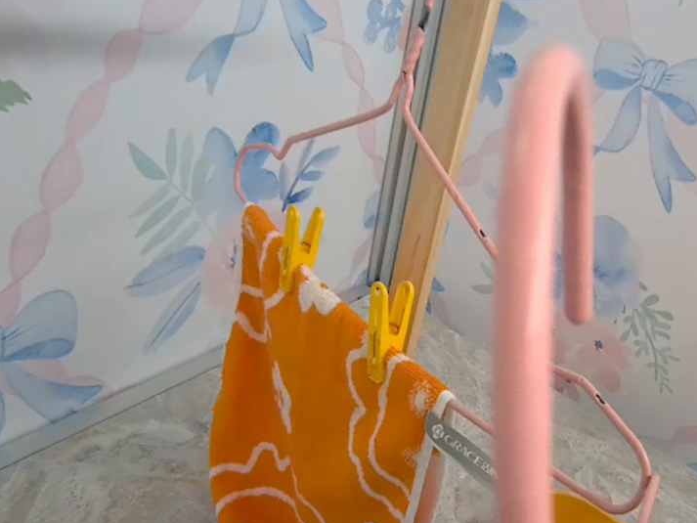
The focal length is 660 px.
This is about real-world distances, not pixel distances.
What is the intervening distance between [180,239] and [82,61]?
0.574 feet

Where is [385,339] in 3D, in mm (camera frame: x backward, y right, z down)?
(-387, 23, 43)

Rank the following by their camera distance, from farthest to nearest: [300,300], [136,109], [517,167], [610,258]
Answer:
[610,258], [136,109], [300,300], [517,167]

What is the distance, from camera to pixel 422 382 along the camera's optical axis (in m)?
0.363

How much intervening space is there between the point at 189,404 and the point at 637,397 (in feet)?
1.748

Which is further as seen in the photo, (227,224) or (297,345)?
(227,224)

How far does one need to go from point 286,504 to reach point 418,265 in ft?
0.627

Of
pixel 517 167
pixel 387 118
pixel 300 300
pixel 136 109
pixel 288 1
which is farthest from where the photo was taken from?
pixel 387 118

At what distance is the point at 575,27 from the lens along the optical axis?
751 millimetres

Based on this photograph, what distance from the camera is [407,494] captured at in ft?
1.272

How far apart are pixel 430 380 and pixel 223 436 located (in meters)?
0.230

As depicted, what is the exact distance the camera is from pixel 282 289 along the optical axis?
18.32 inches

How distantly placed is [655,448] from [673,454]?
25 mm

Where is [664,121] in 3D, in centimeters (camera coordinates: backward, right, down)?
(-70.3, 35.2, -15.1)

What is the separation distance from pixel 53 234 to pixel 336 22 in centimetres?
34.2

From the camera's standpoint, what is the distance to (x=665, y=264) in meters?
0.734

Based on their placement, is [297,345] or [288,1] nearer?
[297,345]

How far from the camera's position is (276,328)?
1.555ft

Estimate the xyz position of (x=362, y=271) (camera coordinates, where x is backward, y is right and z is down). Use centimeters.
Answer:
(-98.0, 2.6, 1.7)

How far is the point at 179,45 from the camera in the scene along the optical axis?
0.637 m

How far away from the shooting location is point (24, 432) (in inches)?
25.67

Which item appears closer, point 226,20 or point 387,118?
point 226,20

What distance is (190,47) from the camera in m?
0.646
